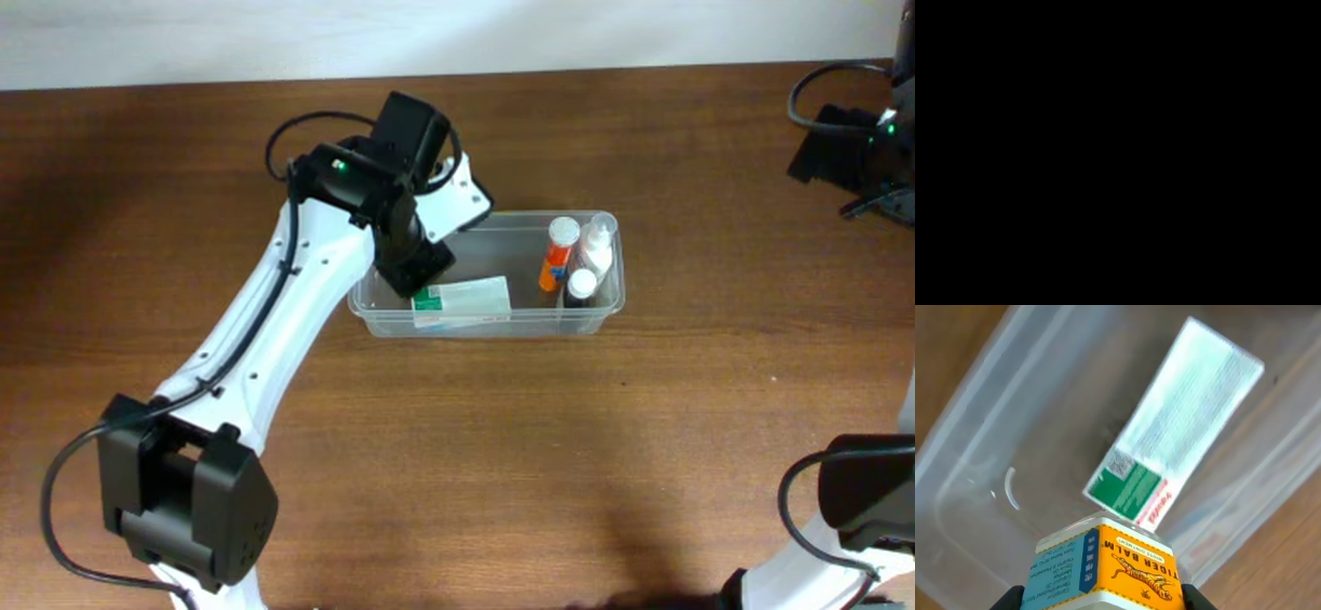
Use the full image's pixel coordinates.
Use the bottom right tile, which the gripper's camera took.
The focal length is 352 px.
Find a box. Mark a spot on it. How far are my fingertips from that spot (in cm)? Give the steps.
Where the fingertips would meet: at (1103, 603), depth ~ 9.5 cm
Box: at (1175, 418), depth ~ 20.4 cm
Ahead = object depth - fingertip depth = 20.4 - 9.5 = 10.9 cm
Right of the fingertips ~ 4.1 cm
Down from the fingertips ~ -6.9 cm
Distance = sqrt(ahead**2 + right**2 + down**2) = sqrt(10.9**2 + 4.1**2 + (-6.9)**2) = 13.5 cm
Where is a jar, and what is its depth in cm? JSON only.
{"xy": [1103, 576], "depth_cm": 7.5}
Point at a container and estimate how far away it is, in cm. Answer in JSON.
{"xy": [938, 528], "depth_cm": 18.9}
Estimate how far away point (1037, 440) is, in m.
0.25
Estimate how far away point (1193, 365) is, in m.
0.20
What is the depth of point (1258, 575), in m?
0.25
